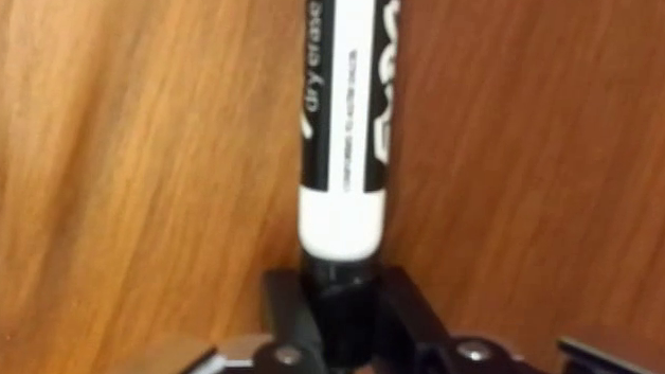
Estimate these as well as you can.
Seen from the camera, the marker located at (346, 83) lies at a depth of six inches.
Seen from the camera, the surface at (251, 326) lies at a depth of seven inches.
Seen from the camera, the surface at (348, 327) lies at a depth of six inches.
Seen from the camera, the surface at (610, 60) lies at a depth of six inches.
